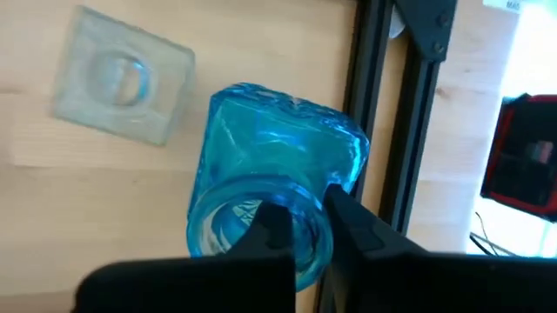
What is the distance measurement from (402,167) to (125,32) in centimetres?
24.8

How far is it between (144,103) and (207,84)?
48 mm

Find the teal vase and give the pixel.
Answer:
(274, 177)

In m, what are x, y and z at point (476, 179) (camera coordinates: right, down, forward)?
(0.213, 0.027, 0.299)

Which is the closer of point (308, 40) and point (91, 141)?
point (91, 141)

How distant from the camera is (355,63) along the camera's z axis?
23.5 centimetres

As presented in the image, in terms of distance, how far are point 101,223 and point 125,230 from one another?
1.8 centimetres

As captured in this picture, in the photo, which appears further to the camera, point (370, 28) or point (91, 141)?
point (370, 28)

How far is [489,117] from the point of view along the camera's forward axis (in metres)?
0.288

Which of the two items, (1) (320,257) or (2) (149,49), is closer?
(1) (320,257)

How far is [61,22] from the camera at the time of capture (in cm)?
18.2

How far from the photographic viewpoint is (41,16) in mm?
178

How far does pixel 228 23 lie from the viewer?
20.9cm

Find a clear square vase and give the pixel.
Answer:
(122, 87)

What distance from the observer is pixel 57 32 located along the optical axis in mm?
182

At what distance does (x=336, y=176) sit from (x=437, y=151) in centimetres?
21.3

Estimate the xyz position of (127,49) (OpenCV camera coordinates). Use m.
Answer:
(-0.104, -0.072, 0.195)

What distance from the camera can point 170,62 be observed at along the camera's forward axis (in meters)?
0.203

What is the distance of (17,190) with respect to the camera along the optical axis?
7.59 inches
